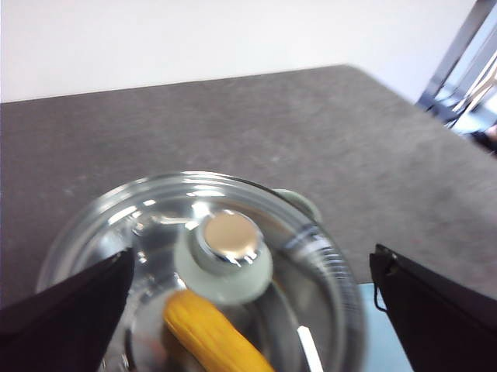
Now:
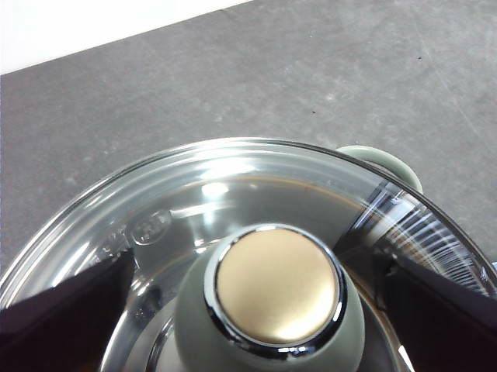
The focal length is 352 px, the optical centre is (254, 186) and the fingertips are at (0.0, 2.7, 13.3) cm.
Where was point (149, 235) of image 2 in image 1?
[143, 229]
